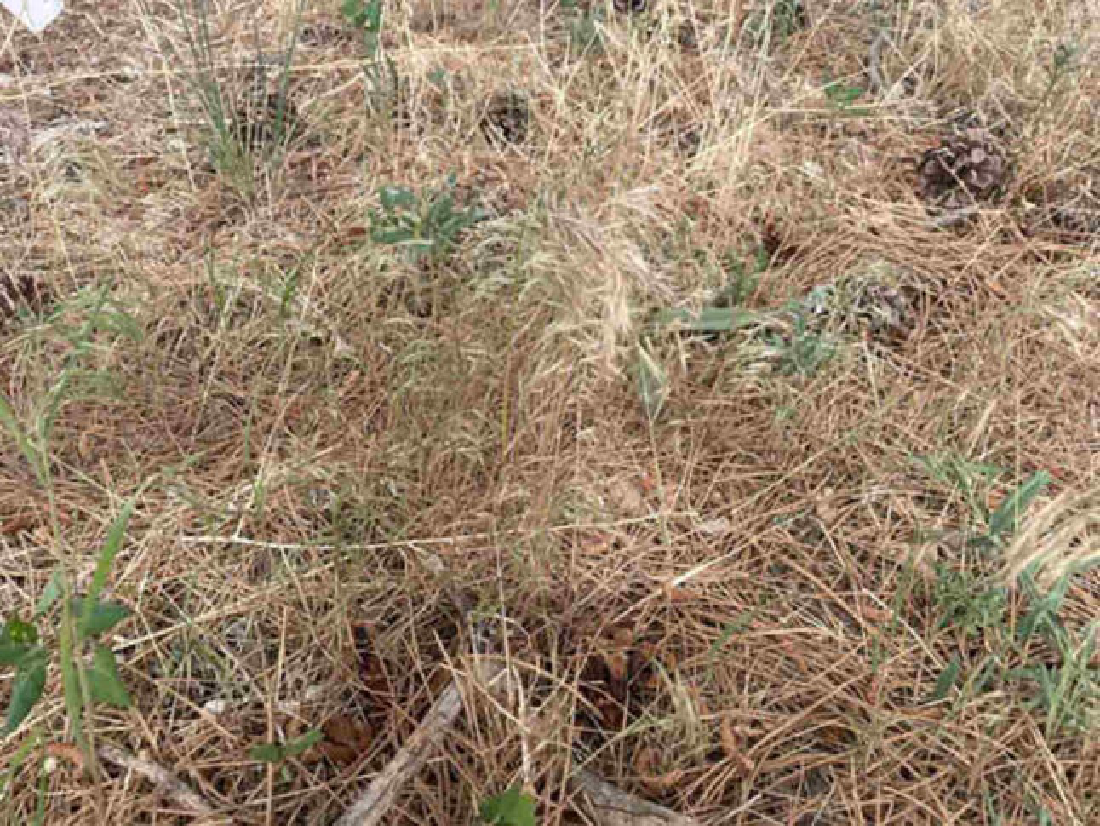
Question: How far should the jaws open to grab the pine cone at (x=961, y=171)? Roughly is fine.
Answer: Best guess: 7cm.

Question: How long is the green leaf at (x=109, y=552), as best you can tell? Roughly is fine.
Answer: Roughly 7cm.

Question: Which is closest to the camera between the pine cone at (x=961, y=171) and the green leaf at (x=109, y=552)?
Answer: Going with the green leaf.

